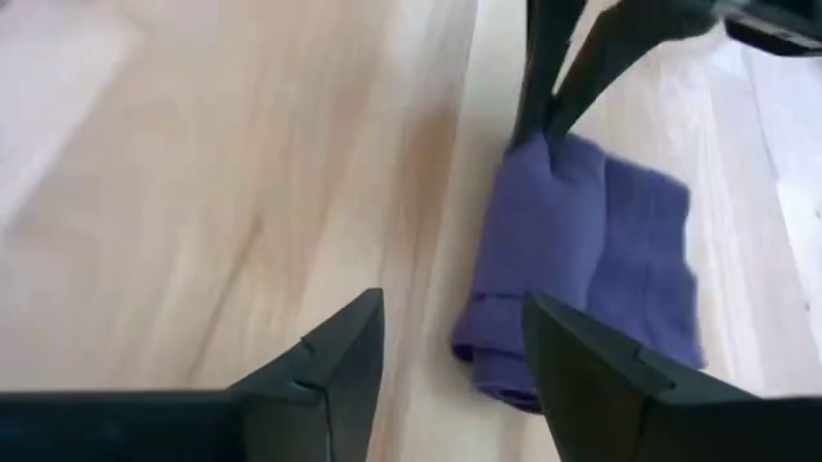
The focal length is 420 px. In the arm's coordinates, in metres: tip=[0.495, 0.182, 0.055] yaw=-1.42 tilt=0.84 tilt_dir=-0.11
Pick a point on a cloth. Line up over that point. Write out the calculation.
Cloth: pixel (583, 238)
Going straight down, the gripper lands at: (398, 341)
Offset right in the image ≈ 0.077 m
Offset up in the image ≈ 0.045 m
Image right, in the arm's axes = (cos(yaw), sin(yaw)) = (cos(-1.42), sin(-1.42)) = (0.150, -0.989)
Image up, in the arm's axes = (-sin(yaw), cos(yaw)) = (0.989, 0.150)
Move = offset right · image right + offset up · image up = 0.077 · (0.150, -0.989) + 0.045 · (0.989, 0.150) = (0.056, -0.069) m
New position = tip + move = (0.495, 0.182) + (0.056, -0.069) = (0.551, 0.113) m
Length of the move = √(0.056² + (-0.069)²) = 0.089 m
Lined up already (within 0.02 m)? 0.089 ≥ 0.02, so no
